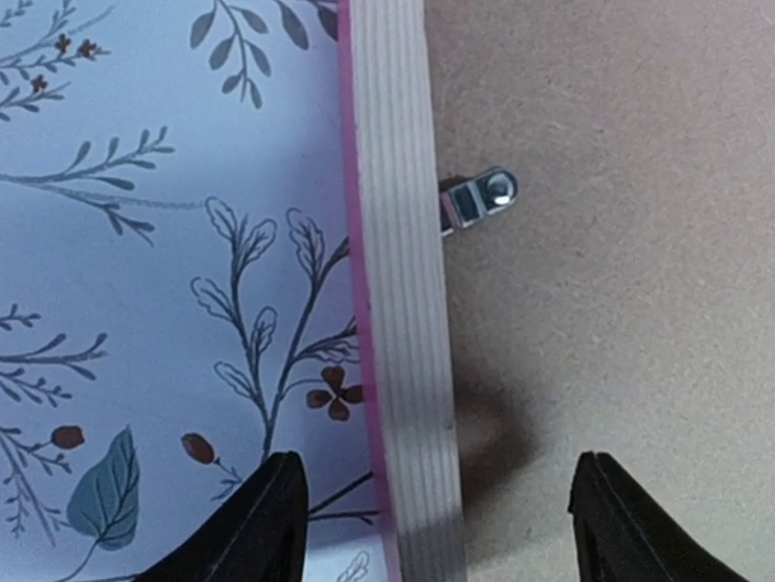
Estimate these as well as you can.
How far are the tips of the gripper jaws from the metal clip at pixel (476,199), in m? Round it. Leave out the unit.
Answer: 0.06
